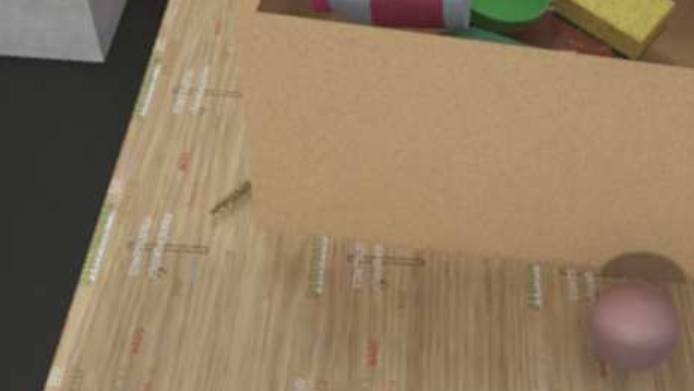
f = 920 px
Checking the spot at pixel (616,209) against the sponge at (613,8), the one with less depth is the spot at pixel (616,209).
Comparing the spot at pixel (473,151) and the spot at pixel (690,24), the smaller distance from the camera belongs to the spot at pixel (473,151).
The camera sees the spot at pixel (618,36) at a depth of 81.9 centimetres.
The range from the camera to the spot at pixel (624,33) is 81.0 centimetres.
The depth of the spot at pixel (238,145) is 81.3 centimetres.
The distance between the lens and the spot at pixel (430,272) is 73.1 centimetres.
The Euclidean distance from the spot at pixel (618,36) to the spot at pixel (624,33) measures 0.9 centimetres.
